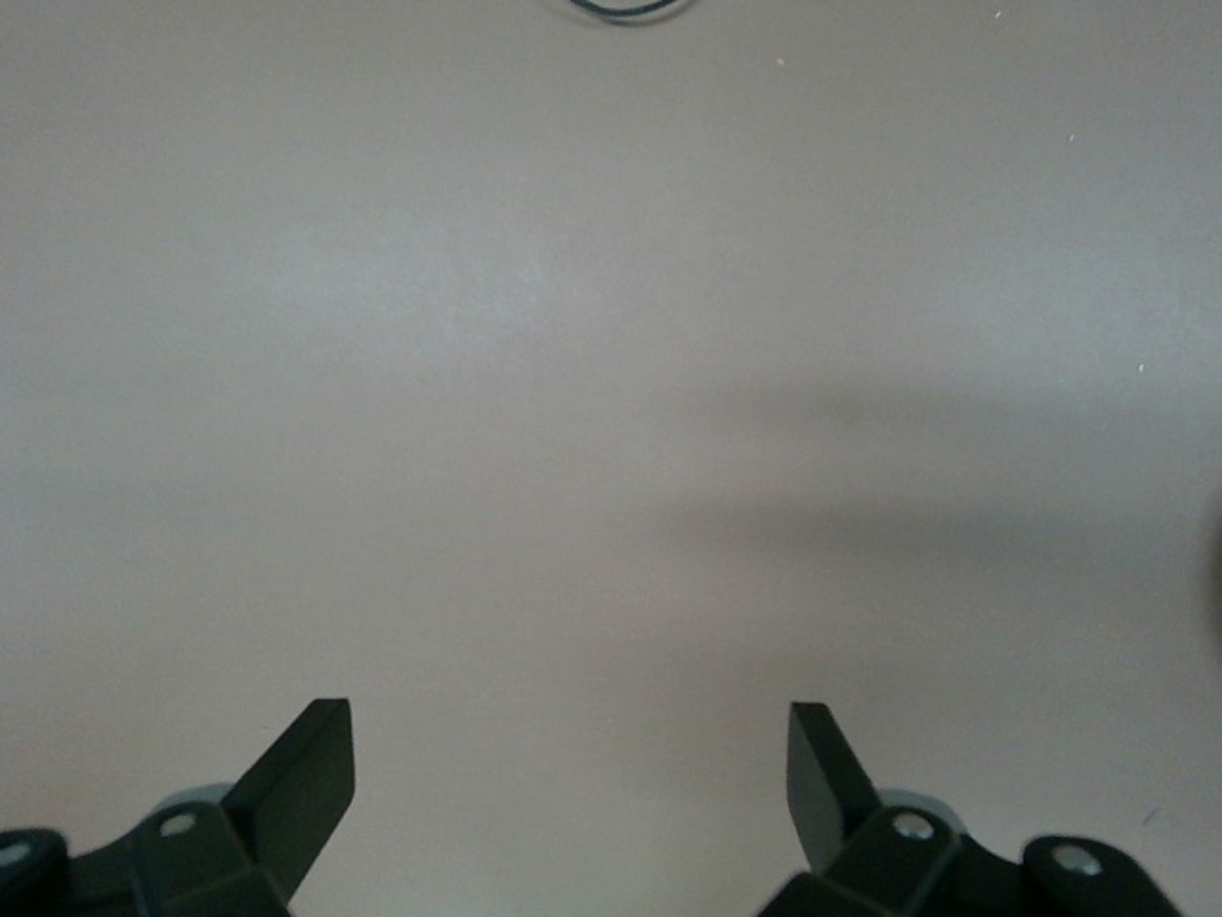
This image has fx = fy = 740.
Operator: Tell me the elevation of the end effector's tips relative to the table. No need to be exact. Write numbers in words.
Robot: forty-four centimetres
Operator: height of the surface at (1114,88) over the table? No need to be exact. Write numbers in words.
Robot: zero centimetres
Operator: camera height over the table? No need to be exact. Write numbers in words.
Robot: fifty-nine centimetres
